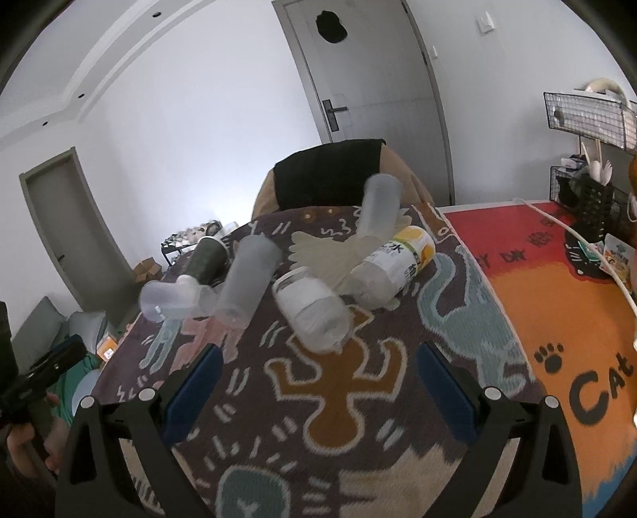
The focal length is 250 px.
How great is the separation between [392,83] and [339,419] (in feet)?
5.84

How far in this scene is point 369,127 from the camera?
4.664ft

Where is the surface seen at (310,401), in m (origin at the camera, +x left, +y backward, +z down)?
(0.008, -0.229, 0.133)

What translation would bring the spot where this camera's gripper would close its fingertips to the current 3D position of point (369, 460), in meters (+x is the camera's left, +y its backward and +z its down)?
(-0.042, -0.032, 0.123)

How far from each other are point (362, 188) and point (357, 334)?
1.344 feet

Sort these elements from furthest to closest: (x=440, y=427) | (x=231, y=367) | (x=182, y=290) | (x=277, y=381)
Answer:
(x=182, y=290) → (x=231, y=367) → (x=277, y=381) → (x=440, y=427)

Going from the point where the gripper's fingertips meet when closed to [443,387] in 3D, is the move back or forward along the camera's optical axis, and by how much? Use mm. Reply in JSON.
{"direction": "back", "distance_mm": 50}

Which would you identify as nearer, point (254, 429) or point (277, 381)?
point (254, 429)

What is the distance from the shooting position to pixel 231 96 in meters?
1.35

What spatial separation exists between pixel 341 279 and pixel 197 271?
29.4 cm

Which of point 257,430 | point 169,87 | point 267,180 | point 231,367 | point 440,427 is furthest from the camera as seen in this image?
point 169,87

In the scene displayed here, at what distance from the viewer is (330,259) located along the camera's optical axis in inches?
17.51

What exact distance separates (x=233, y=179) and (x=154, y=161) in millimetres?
852

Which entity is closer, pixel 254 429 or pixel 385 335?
pixel 254 429

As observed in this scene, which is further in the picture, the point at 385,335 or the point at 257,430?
the point at 385,335

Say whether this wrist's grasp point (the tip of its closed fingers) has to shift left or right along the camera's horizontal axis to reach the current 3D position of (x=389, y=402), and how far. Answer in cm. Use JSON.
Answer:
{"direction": "right", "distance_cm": 6.7}

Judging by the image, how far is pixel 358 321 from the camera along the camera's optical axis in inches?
11.85

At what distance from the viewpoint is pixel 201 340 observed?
354 mm

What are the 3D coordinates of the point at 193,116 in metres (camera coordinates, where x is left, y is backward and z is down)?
(0.979, -1.445, -1.224)

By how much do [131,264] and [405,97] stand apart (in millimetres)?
3294

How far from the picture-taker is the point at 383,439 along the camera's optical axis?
173 millimetres

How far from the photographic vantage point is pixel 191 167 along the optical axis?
171.0 cm

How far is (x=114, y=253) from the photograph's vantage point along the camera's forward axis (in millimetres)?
2069

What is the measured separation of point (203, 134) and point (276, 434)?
6.609 feet

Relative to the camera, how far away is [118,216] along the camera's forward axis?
2.04m

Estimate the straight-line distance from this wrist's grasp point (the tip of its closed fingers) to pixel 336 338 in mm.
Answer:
148

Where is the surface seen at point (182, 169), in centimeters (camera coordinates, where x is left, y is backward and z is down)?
(115.9, -172.3, -88.5)
